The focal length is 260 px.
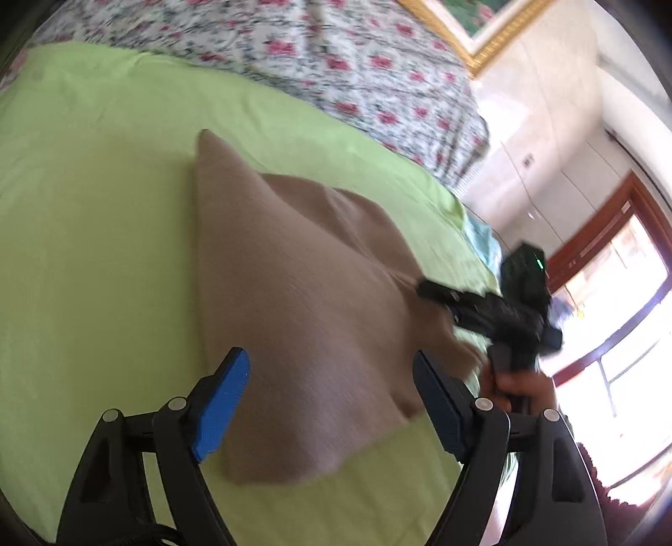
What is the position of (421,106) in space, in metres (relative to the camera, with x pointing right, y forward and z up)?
(0.218, 0.498, 0.428)

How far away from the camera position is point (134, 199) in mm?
171

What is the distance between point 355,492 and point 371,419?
7.0cm

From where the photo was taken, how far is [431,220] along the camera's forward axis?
23.37 inches

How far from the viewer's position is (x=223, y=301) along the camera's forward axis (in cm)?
15.3

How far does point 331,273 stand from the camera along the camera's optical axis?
189mm

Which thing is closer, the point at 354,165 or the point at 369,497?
the point at 369,497

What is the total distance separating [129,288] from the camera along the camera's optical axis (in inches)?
5.42

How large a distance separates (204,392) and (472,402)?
9.2 cm

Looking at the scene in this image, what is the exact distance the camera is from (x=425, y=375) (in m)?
0.096

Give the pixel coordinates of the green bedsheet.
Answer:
(105, 210)

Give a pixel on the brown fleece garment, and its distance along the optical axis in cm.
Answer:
(303, 303), 15.6 cm

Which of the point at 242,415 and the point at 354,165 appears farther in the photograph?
the point at 354,165

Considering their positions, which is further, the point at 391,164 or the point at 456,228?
the point at 456,228

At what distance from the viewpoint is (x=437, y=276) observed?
425 millimetres

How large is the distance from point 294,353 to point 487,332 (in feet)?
0.614

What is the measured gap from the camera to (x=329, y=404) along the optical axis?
0.452 ft

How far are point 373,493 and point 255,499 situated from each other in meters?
0.097

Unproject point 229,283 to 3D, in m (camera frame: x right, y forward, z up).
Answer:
(-0.065, 0.157, -0.001)
